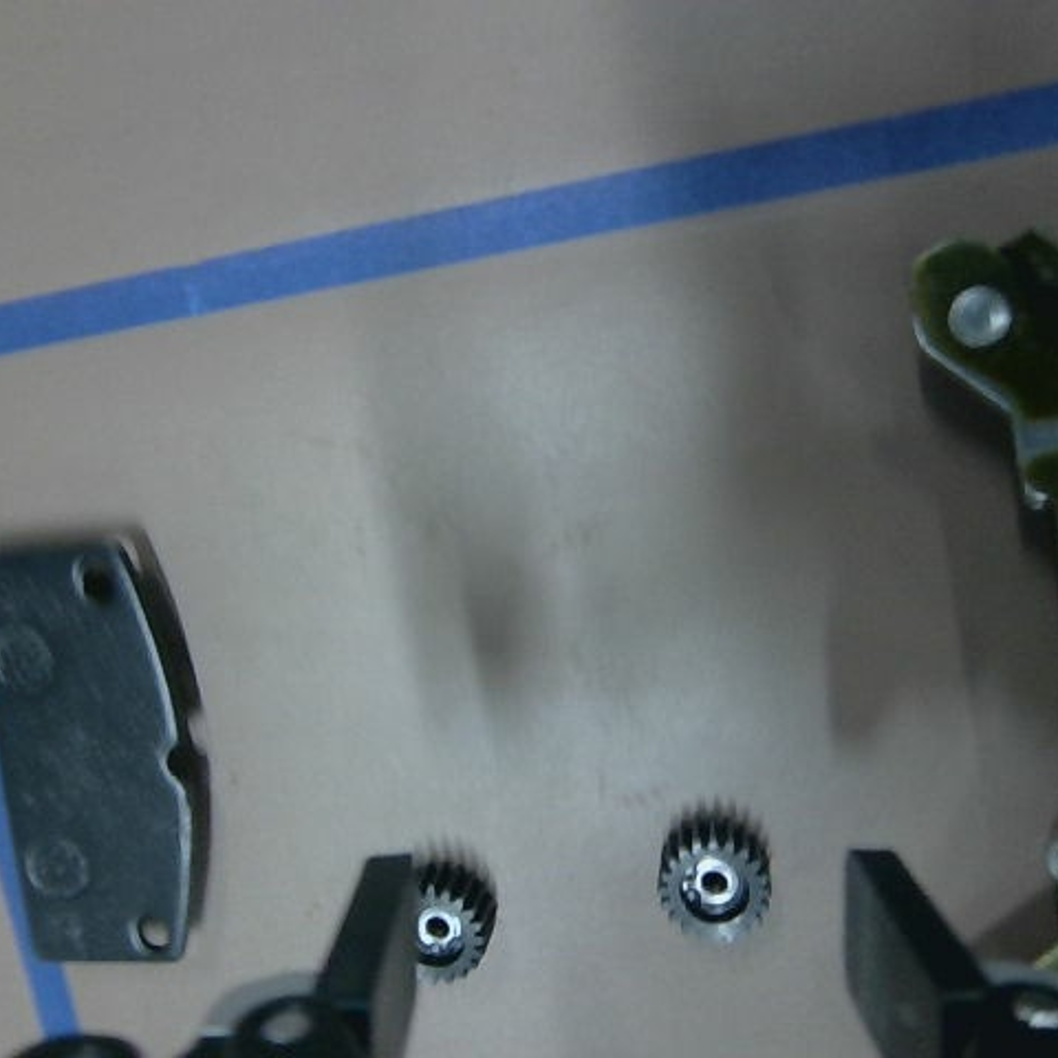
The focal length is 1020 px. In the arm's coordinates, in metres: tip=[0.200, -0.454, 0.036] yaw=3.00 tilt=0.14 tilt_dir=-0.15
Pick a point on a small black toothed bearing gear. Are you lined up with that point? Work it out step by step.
Small black toothed bearing gear: pixel (457, 915)
Spot straight below the gripper: (642, 794)
Offset right in the image ~ -0.037 m
Offset up in the image ~ -0.022 m
Image right, in the arm's axes = (cos(yaw), sin(yaw)) = (cos(3.00), sin(3.00)) = (-0.990, 0.141)
Image up, in the arm's axes = (-sin(yaw), cos(yaw)) = (-0.141, -0.990)
Move = offset right * image right + offset up * image up = -0.037 * (-0.990, 0.141) + (-0.022) * (-0.141, -0.990) = (0.040, 0.017) m
Goal = tip + move = (0.200, -0.454) + (0.040, 0.017) = (0.240, -0.437) m
Length of the move = sqrt(0.040**2 + 0.017**2) = 0.043 m
Lined up (within 0.02 m)? 0.043 >= 0.02, so no
